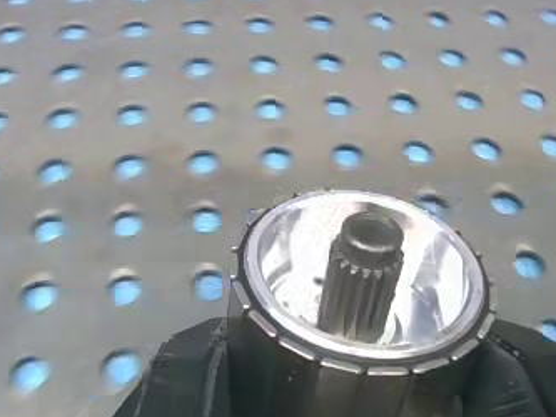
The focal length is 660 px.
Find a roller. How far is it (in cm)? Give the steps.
Position in the image: (358, 314)
Edges: (229, 327), (488, 327)
Size in the image = 488 - 229 = 259 px
Real size ≈ 3.4 cm
Depth = focal length * real size / size in the image = 660 * 3.4 / 259 = 8.7 cm
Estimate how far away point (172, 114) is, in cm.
15.1
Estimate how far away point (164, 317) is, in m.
0.119
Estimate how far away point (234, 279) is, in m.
0.091
